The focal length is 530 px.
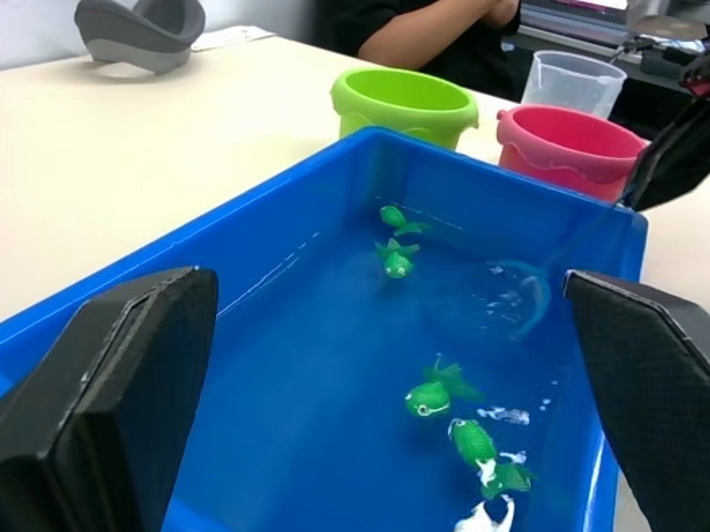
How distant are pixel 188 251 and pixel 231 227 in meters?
0.03

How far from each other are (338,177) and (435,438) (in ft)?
0.54

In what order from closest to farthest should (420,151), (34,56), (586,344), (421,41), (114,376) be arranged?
1. (114,376)
2. (586,344)
3. (420,151)
4. (34,56)
5. (421,41)

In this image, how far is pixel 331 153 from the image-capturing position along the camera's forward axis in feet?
0.97

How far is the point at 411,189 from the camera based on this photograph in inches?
13.49

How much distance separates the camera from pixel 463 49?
95.6 cm

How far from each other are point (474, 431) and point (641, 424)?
0.14 m

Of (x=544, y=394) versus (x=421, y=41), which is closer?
(x=544, y=394)

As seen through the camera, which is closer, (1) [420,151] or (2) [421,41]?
(1) [420,151]

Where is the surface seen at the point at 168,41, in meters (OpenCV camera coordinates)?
(-0.196, -0.236, 0.557)

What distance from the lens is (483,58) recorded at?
0.97 meters

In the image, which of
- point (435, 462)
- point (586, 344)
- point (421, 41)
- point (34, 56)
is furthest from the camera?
point (421, 41)

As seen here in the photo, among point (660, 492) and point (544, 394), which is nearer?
point (660, 492)

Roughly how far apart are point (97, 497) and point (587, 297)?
0.245 ft

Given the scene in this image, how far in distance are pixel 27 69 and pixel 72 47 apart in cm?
7.3

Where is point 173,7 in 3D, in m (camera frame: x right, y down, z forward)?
(-0.214, -0.305, 0.625)

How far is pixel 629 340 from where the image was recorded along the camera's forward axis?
7.4 centimetres

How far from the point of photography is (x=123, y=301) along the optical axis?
7.0 centimetres

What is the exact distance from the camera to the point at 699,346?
6.2 cm

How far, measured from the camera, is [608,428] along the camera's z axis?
8.0 centimetres

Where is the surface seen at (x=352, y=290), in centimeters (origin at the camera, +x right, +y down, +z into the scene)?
(-0.1, 1.3, 28.7)

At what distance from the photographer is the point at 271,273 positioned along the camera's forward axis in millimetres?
282

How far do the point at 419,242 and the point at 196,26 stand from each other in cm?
43.3
